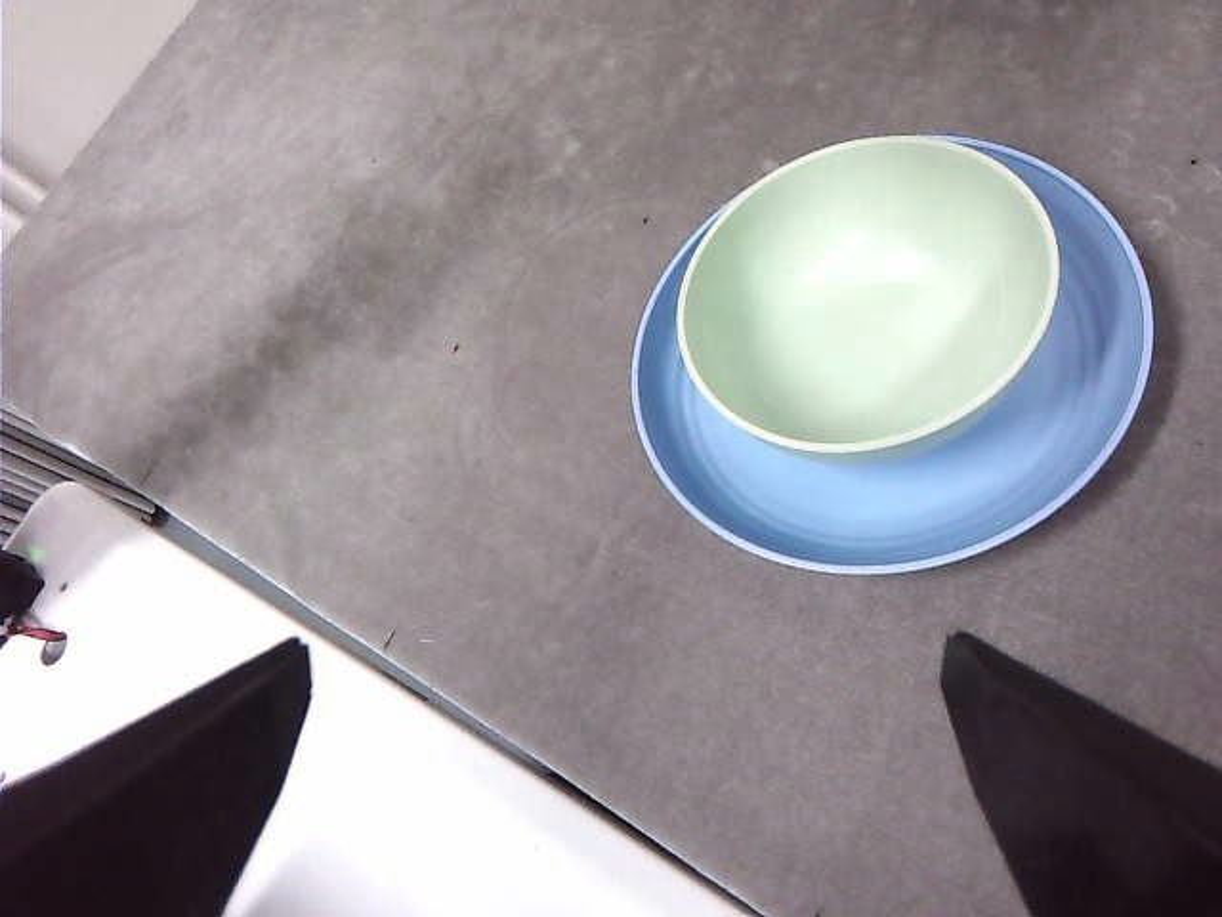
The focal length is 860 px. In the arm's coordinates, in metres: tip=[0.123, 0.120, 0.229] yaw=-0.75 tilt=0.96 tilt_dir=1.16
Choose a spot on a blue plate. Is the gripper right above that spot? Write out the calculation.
Blue plate: at (930, 507)
Spot straight below the gripper: (894, 828)
Offset right in the image: about 0.032 m
Offset up in the image: about 0.111 m
Image right, in the arm's axes = (cos(yaw), sin(yaw)) = (cos(-0.75), sin(-0.75)) = (0.732, -0.682)
Image up, in the arm's axes = (-sin(yaw), cos(yaw)) = (0.682, 0.732)
Move = offset right * image right + offset up * image up = 0.032 * (0.732, -0.682) + 0.111 * (0.682, 0.732) = (0.099, 0.059) m
New position = tip + move = (0.123, 0.120) + (0.099, 0.059) = (0.222, 0.179) m
Distance to move = sqrt(0.099^2 + 0.059^2) = 0.115 m
Lined up (within 0.02 m)? 0.115 >= 0.02, so no
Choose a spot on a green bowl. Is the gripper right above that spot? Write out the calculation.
Green bowl: at (867, 295)
Spot straight below the gripper: (894, 828)
Offset right in the image: about 0.023 m (measured parallel to the ground, though from here the point appears left of the landing spot)
Offset up in the image: about 0.216 m
Image right, in the arm's axes = (cos(yaw), sin(yaw)) = (cos(-0.75), sin(-0.75)) = (0.732, -0.682)
Image up, in the arm's axes = (-sin(yaw), cos(yaw)) = (0.682, 0.732)
Move = offset right * image right + offset up * image up = 0.023 * (0.732, -0.682) + 0.216 * (0.682, 0.732) = (0.164, 0.142) m
New position = tip + move = (0.123, 0.120) + (0.164, 0.142) = (0.287, 0.262) m
Distance to move = sqrt(0.164^2 + 0.142^2) = 0.217 m
Lined up (within 0.02 m)? 0.217 >= 0.02, so no
